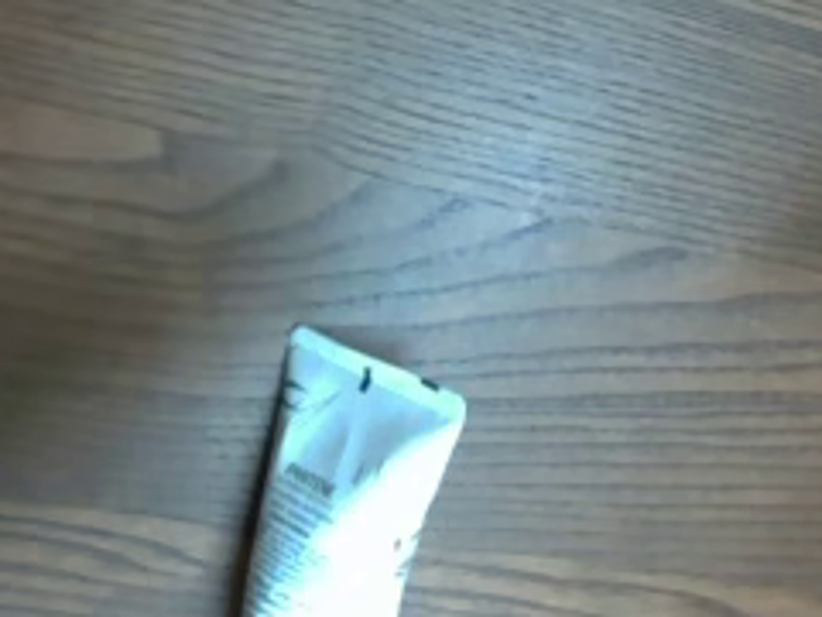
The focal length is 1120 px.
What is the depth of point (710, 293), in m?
0.413
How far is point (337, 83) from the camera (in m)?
0.373
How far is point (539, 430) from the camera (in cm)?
39.6
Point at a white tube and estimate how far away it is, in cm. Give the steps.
Pixel: (368, 419)
Endpoints: (253, 569), (401, 595)
Size in the image = sqrt((401 - 253)^2 + (595 - 569)^2) = 150 px
Real size: about 4.6 cm
Depth = focal length * real size / size in the image = 1120 * 4.6 / 150 = 34.3 cm
